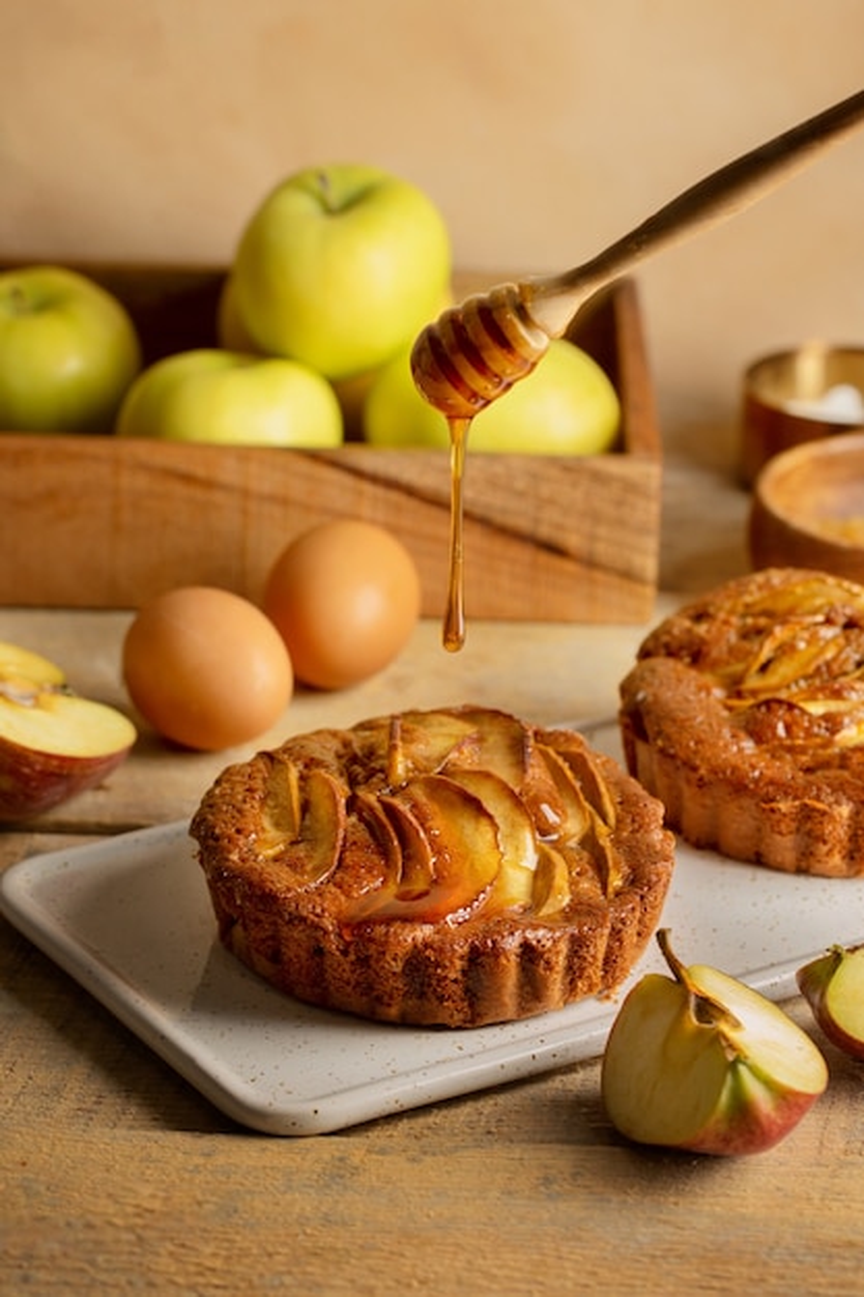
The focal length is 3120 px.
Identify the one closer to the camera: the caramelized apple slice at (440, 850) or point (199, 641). The caramelized apple slice at (440, 850) is nearer.
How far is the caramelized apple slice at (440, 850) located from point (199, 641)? roughly 148 mm
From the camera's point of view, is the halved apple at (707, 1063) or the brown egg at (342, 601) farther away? The brown egg, I'd say.
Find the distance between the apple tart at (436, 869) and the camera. It's roughly 766 mm from the lens.
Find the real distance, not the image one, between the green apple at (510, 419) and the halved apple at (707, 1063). It comes to 342 mm.
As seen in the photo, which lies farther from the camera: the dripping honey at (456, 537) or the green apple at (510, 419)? The green apple, I'd say.
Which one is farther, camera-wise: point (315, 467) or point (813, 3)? Point (813, 3) lies farther out.
